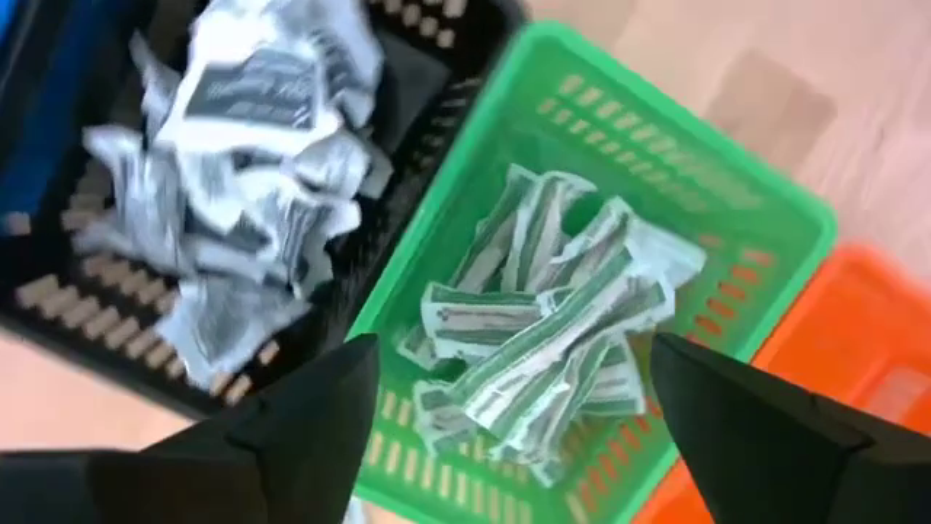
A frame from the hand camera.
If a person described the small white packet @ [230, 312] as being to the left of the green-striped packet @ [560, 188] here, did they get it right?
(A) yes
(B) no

A

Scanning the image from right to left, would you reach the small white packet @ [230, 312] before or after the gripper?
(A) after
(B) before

A

